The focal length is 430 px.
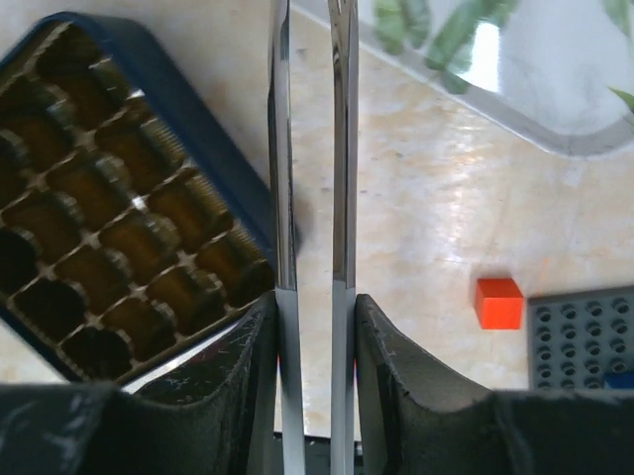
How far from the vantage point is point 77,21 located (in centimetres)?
20.3

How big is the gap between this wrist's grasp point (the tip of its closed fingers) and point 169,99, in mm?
145

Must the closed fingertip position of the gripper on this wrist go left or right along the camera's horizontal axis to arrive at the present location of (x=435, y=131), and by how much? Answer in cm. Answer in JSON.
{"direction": "right", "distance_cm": 7.0}

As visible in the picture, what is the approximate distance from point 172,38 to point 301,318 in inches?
8.07

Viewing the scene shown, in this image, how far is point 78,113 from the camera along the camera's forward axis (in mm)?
236

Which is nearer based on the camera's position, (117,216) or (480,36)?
(480,36)

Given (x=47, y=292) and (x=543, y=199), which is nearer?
(x=543, y=199)

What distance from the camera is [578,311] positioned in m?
0.28

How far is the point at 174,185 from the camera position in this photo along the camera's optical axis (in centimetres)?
26.1

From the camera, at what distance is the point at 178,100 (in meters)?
0.24

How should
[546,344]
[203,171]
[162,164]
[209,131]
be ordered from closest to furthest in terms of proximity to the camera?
[203,171] < [209,131] < [162,164] < [546,344]

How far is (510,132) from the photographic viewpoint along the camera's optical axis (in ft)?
0.82

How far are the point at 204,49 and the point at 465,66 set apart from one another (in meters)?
0.15

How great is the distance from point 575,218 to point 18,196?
35.0cm

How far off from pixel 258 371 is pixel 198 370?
1.2 centimetres

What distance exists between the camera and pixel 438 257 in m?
0.29

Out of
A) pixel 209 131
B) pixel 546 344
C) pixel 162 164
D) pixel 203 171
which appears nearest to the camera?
pixel 203 171

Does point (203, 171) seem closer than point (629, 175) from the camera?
Yes

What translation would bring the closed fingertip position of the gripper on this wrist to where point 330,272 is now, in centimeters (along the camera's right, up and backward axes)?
(0.9, -0.3, -15.5)

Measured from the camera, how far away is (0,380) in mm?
391

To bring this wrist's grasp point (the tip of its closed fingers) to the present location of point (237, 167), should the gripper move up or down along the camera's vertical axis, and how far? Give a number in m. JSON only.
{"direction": "up", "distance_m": 0.063}

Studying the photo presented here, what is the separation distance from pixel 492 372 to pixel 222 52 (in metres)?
0.29

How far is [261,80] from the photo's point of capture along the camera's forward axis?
258 millimetres

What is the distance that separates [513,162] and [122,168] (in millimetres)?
231

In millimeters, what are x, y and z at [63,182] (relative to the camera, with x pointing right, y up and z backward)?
(-150, 33, -257)

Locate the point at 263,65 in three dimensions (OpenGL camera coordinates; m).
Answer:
(-0.032, 0.102, -0.255)

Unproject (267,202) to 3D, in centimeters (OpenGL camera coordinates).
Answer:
(-3.1, 2.2, -27.1)
